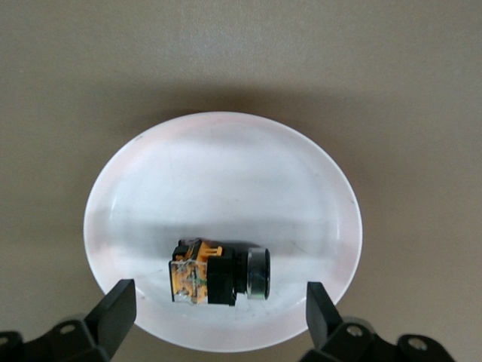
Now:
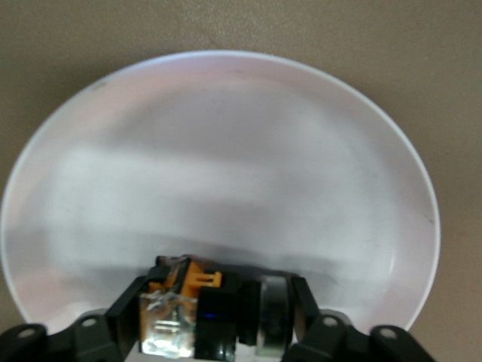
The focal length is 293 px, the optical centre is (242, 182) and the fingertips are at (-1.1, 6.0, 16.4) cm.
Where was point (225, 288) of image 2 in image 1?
[224, 256]
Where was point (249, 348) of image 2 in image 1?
[244, 295]
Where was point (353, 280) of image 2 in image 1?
[312, 244]
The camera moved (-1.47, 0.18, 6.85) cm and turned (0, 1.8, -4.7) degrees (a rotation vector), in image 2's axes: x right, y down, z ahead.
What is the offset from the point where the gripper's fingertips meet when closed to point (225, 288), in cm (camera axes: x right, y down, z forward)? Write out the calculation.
In image 1: (224, 256)
Lens distortion: small
With the camera's turn undone = (224, 256) rotated by (0, -1.8, 4.7) degrees = (209, 254)
Shift in y = 254 − 288 = -34 px
Pixels from centre = 254 − 182 = 72 px
Depth = (focal length × move down − pixels from centre × move ahead) ÷ shift = (293 × 0.18 − 72 × 6.85) ÷ (-34) = (52.74 − 493.2) ÷ (-34) = -440.46 ÷ (-34) = 13.0 cm
Right of the camera = (x − centre x) × depth ÷ focal length = (225 − 242) × 13.0 ÷ 293 = -0.8 cm
Down from the camera = (y − centre y) × depth ÷ focal length = (288 − 182) × 13.0 ÷ 293 = 4.7 cm
Offset = (right, down, depth) − fingertips = (-0.8, 4.7, 13.0) − (-1.1, 6.0, 16.4) = (0.3, -1.3, -3.4) cm
Would closing now pinch that exact spot? maybe
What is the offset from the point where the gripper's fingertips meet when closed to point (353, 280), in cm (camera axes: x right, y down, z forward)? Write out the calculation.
In image 1: (312, 244)
Lens distortion: small
With the camera's turn undone = (312, 244) rotated by (0, -1.8, 4.7) degrees = (297, 249)
Shift in x = 297 − 353 = -56 px
Pixels from centre = 297 − 242 = 55 px
Depth = (focal length × move right − pixels from centre × move ahead) ÷ shift = (293 × (-1.47) − 55 × 6.85) ÷ (-56) = (-430.71 − 376.75) ÷ (-56) = -807.46 ÷ (-56) = 14.4 cm
Right of the camera = (x − centre x) × depth ÷ focal length = (353 − 242) × 14.4 ÷ 293 = 5.5 cm
Down from the camera = (y − centre y) × depth ÷ focal length = (280 − 182) × 14.4 ÷ 293 = 4.8 cm
Offset = (right, down, depth) − fingertips = (5.5, 4.8, 14.4) − (-1.1, 6.0, 16.4) = (6.6, -1.2, -2.0) cm
Would closing now pinch that exact spot? no
